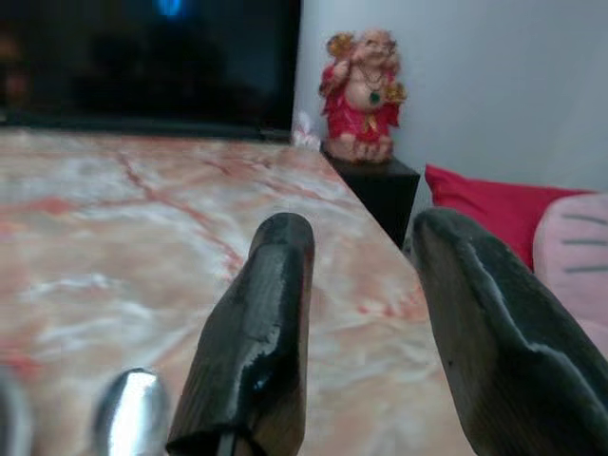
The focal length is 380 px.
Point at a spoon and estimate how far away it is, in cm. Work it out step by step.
Location: (129, 409)
Endpoints: (97, 411), (167, 411)
Span in pixels = 167 - 97 = 70 px
Real span ≈ 3.6 cm
Depth = focal length · real span / span in pixels = 380 · 3.6 / 70 = 19.5 cm
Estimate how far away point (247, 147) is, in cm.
78.9
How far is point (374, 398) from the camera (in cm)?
24.8
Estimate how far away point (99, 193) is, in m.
0.514
